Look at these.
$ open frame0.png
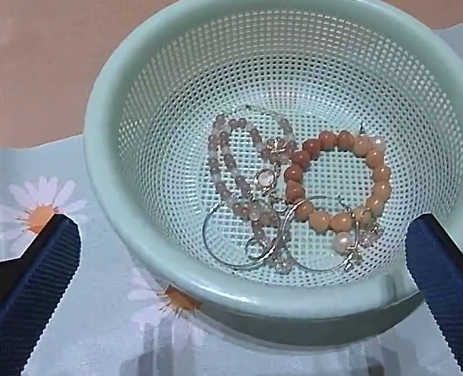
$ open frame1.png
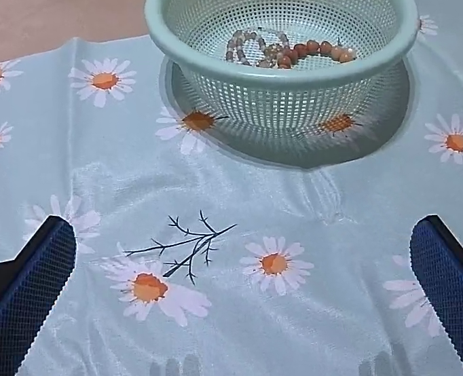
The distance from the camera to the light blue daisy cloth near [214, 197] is 27.6 cm.
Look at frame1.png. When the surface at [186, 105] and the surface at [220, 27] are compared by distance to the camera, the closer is the surface at [186, 105].
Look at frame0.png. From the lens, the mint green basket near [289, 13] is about 25.5 cm away.
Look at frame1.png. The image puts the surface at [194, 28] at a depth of 35.3 cm.
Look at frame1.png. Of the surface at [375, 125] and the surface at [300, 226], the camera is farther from the surface at [375, 125].
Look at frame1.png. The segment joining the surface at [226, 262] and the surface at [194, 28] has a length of 21.7 cm.
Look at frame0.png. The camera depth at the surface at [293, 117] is 28.2 cm.
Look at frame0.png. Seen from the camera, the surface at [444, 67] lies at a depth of 21.1 cm.
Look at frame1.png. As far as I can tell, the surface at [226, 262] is 24.7 cm from the camera.
